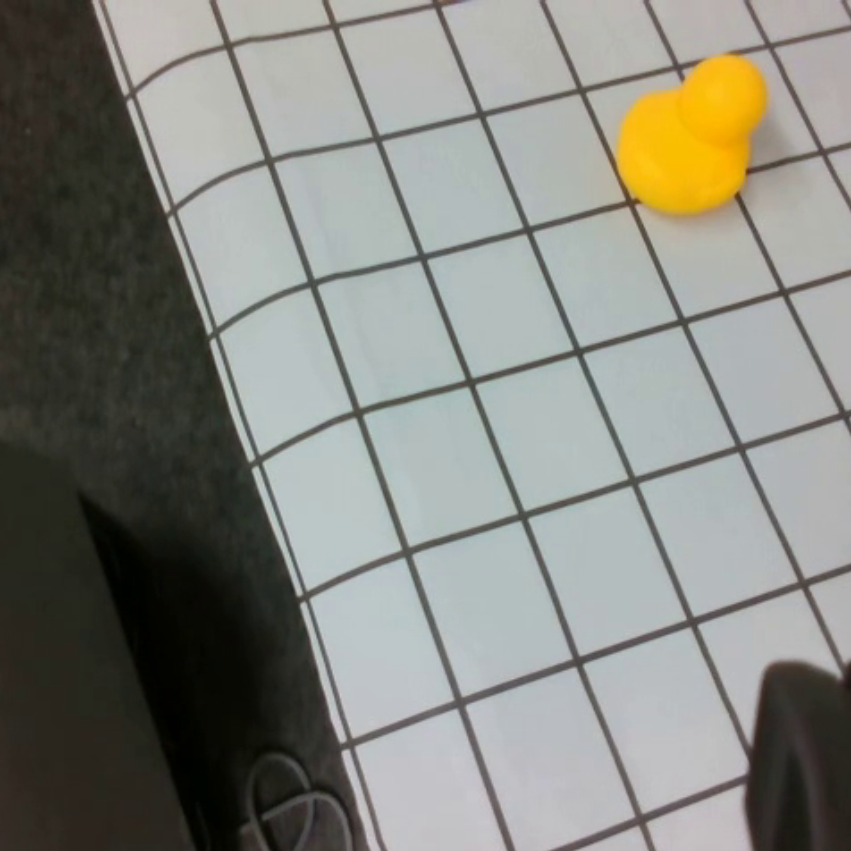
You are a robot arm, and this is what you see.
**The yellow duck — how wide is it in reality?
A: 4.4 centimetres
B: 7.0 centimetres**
A

